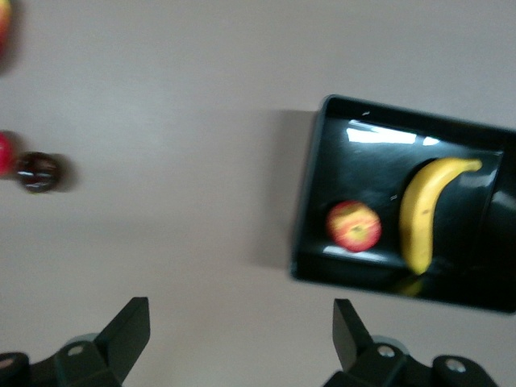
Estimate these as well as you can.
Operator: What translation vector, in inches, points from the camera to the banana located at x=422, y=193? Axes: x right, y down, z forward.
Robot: 9.3, -0.2, 17.9
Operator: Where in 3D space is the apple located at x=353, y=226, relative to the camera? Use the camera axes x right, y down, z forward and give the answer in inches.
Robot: 5.1, 1.6, 17.1
